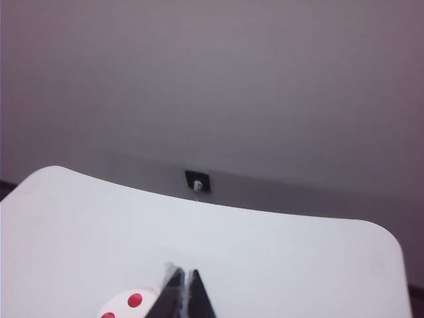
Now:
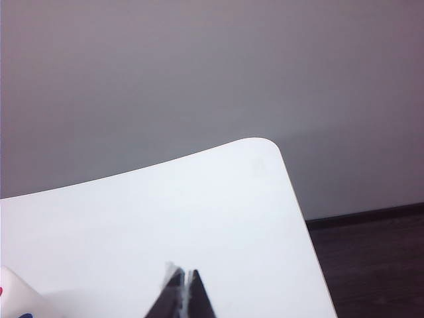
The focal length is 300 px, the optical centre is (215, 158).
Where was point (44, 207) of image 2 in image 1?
[170, 214]
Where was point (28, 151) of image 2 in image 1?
[147, 127]
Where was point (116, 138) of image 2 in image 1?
[224, 143]
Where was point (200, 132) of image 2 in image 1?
[304, 164]
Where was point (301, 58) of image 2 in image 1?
out of view
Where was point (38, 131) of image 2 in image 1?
[162, 115]
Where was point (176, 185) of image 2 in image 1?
[291, 245]
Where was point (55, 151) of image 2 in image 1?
[169, 135]
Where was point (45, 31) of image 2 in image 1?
[203, 40]
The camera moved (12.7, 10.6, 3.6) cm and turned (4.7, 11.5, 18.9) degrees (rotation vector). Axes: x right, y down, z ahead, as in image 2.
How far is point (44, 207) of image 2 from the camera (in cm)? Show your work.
In image 1: (170, 214)
Lens distortion: small
Corrected for the turn = (170, 214) rotated by (-4.7, -11.5, -18.9) degrees = (132, 265)
Disparity in x = 132 - 44 = 88 px
Pixels from centre = 132 - 215 = -83 px
Depth = (focal length * move right - pixels from centre * move ahead) / disparity = (300 * 12.7 - (-83) * 3.6) / 88 = (3810 - (-298.8)) / 88 = 4108.8 / 88 = 46.7 cm
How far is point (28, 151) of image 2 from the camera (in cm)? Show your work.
In image 1: (147, 127)
Lens distortion: small
Corrected for the turn = (147, 127) rotated by (-4.7, -11.5, -18.9) degrees = (78, 186)
Disparity in x = 78 - 28 = 50 px
Pixels from centre = 78 - 215 = -137 px
Depth = (focal length * move right - pixels from centre * move ahead) / disparity = (300 * 12.7 - (-137) * 3.6) / 50 = (3810 - (-493.2)) / 50 = 4303.2 / 50 = 86.1 cm
